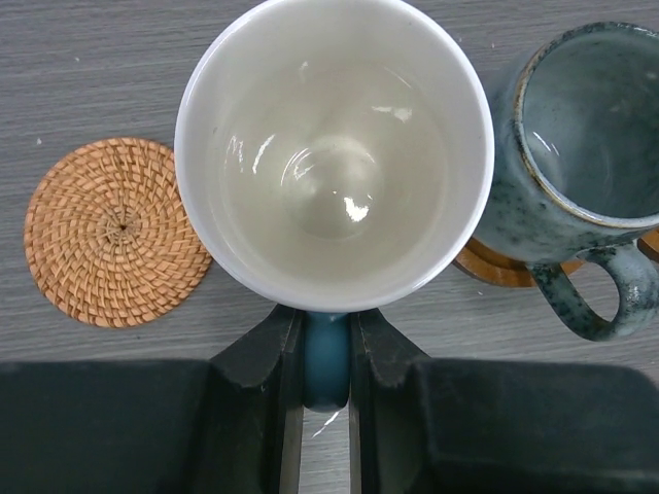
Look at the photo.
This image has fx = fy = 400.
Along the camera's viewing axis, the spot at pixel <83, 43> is twenty-four centimetres out.
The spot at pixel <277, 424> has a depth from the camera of six centimetres.
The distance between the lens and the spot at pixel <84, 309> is twenty-two centimetres.
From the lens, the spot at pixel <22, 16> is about twenty-four centimetres away.
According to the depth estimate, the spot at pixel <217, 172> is eleven centimetres from the camera.
